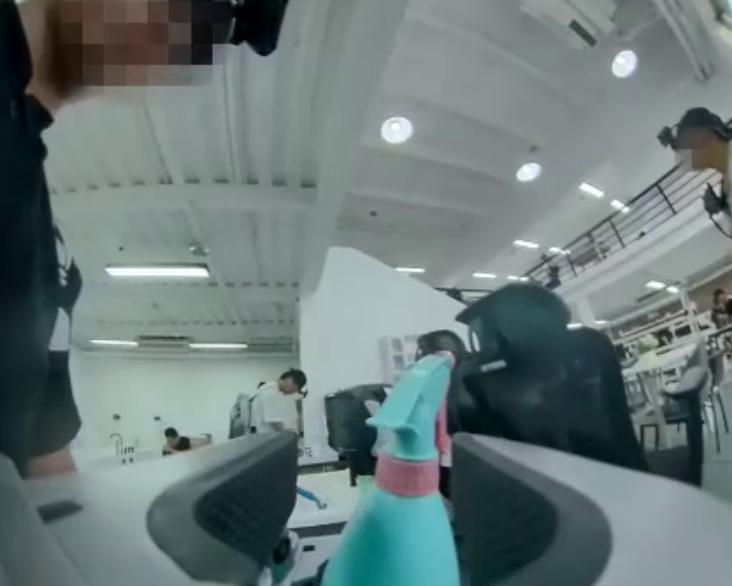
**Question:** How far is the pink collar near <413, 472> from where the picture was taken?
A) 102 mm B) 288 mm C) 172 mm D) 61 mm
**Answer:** A

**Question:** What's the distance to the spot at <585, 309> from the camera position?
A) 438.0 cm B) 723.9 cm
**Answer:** A

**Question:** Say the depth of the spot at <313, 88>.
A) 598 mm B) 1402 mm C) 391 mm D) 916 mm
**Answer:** B

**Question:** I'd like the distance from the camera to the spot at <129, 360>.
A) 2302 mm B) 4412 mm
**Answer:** B

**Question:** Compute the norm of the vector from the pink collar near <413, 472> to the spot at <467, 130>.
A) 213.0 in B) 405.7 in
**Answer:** A

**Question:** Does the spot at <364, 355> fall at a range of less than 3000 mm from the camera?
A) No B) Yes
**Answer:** A

